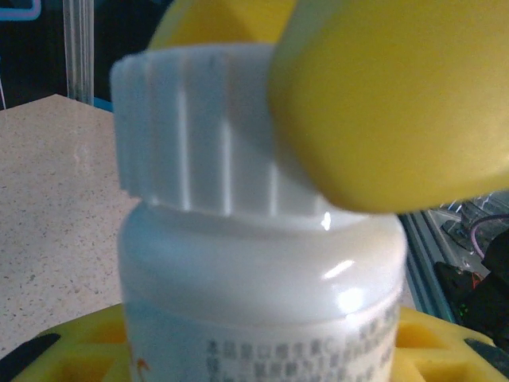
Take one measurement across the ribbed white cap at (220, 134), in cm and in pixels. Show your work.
Real size ≈ 2.4 cm
Edge pixels: (214, 45), (227, 214)
Apparent size = √((227 - 214)² + (214 - 45)²) = 169 px
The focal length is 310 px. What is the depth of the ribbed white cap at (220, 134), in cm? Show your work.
Depth = focal length × real size / apparent size = 310 × 2.4 / 169 = 4.4 cm
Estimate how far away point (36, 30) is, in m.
0.543
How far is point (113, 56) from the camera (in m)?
0.640
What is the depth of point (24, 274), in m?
0.293
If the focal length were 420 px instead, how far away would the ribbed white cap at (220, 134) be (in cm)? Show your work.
Depth = focal length × real size / apparent size = 420 × 2.4 / 169 = 6.0 cm
